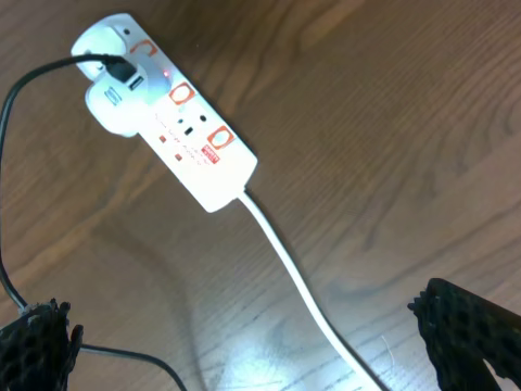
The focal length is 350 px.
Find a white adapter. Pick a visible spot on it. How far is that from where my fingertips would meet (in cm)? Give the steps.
Where the fingertips would meet: pixel (230, 323), depth ≈ 9.5 cm
White adapter: pixel (153, 106), depth ≈ 30.0 cm
Ahead = object depth - fingertip depth = 30.0 - 9.5 = 20.5 cm
Right of the fingertips ≈ -6.6 cm
Down from the fingertips ≈ -10.9 cm
Distance = sqrt(ahead^2 + right^2 + down^2) = sqrt(20.5^2 + (-6.6)^2 + (-10.9)^2) = 24.1 cm
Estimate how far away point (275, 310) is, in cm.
33.3
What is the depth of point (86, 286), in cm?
35.0
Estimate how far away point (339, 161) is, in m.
0.329
